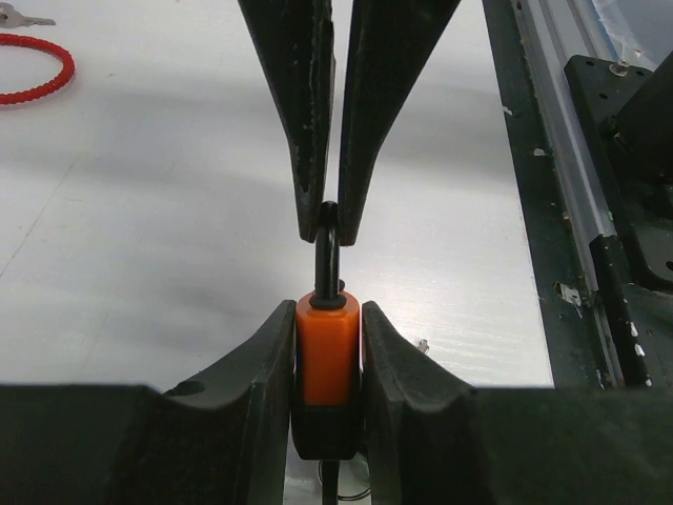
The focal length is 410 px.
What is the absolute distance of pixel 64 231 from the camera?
7.17 inches

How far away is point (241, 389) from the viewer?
7.3cm

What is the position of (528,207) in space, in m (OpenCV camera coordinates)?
(0.119, -0.032, 0.255)

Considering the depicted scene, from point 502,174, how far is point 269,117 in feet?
0.467

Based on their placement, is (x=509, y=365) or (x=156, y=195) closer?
(x=509, y=365)

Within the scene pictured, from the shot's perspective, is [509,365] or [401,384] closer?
[401,384]

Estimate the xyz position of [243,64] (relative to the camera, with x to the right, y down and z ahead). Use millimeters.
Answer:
(-62, -126, 264)

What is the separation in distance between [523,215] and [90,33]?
29.8 centimetres

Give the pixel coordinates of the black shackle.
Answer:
(328, 263)

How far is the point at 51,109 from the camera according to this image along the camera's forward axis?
0.724 feet

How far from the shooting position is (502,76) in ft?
1.077

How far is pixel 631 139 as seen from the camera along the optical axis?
0.240 metres

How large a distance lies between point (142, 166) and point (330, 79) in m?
0.155

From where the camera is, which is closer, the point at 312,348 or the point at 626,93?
the point at 312,348

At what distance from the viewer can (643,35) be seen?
1.163 feet

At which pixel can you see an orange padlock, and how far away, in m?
(326,363), 0.114 m

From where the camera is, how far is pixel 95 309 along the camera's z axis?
165 millimetres

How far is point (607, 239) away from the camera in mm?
224

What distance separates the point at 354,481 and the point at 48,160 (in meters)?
0.206
